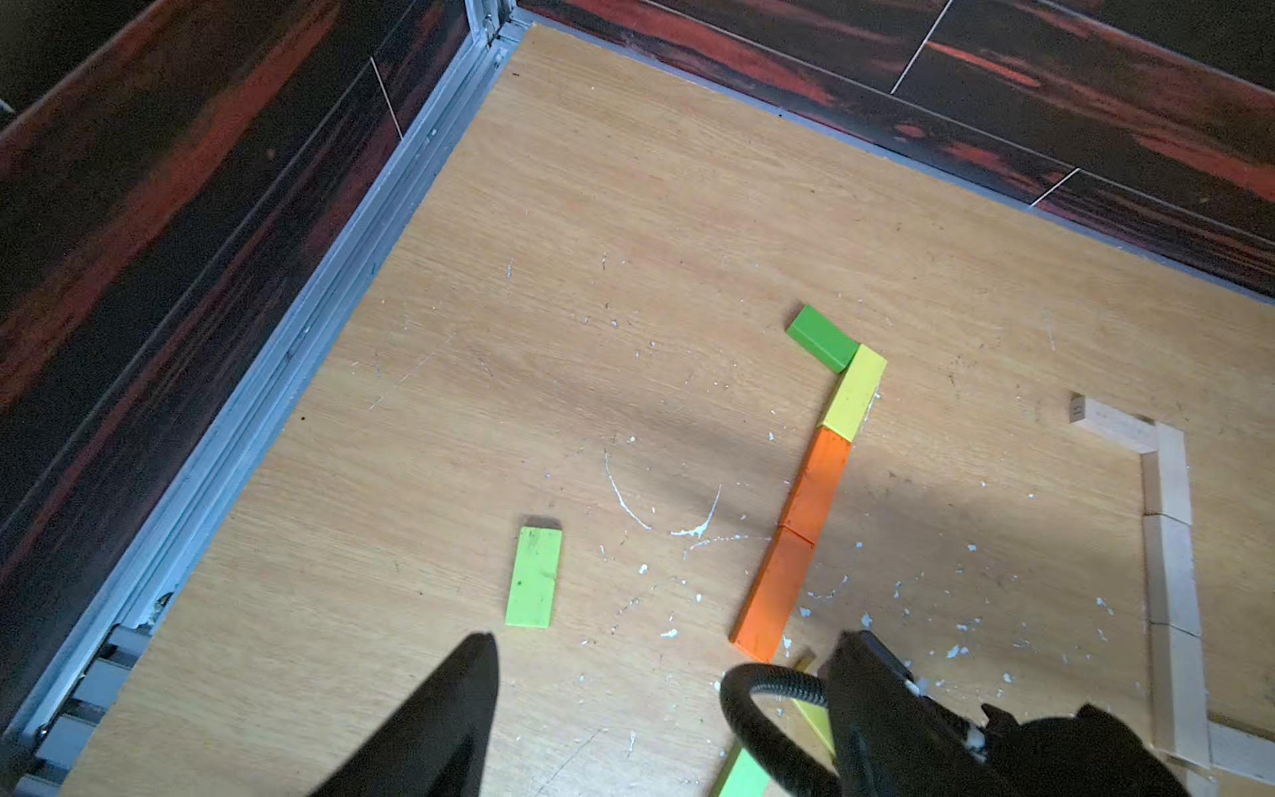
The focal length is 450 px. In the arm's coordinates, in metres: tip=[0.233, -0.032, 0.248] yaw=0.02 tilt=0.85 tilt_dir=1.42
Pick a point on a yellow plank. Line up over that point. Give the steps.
Yellow plank: at (856, 400)
Going straight down, the gripper lands at: (590, 608)
Offset right in the image ≈ 0.225 m
Offset up in the image ≈ 0.156 m
Image right, in the arm's axes = (cos(yaw), sin(yaw)) = (cos(0.02), sin(0.02)) = (1.000, 0.020)
Image up, in the arm's axes = (-sin(yaw), cos(yaw)) = (-0.020, 1.000)
Move = offset right · image right + offset up · image up = 0.225 · (1.000, 0.020) + 0.156 · (-0.020, 1.000) = (0.222, 0.161) m
Target = tip + move = (0.233, -0.032) + (0.222, 0.161) = (0.455, 0.129) m
Length of the move = √(0.222² + 0.161²) = 0.274 m
Lined up already (within 0.02 m)? 0.274 ≥ 0.02, so no
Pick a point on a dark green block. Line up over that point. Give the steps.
Dark green block: at (821, 338)
Going straight down, the gripper lands at: (590, 608)
Offset right in the image ≈ 0.198 m
Offset up in the image ≈ 0.208 m
Image right, in the arm's axes = (cos(yaw), sin(yaw)) = (cos(0.02), sin(0.02)) = (1.000, 0.020)
Image up, in the arm's axes = (-sin(yaw), cos(yaw)) = (-0.020, 1.000)
Move = offset right · image right + offset up · image up = 0.198 · (1.000, 0.020) + 0.208 · (-0.020, 1.000) = (0.194, 0.212) m
Target = tip + move = (0.233, -0.032) + (0.194, 0.212) = (0.427, 0.180) m
Length of the move = √(0.194² + 0.212²) = 0.287 m
Lined up already (within 0.02 m)? 0.287 ≥ 0.02, so no
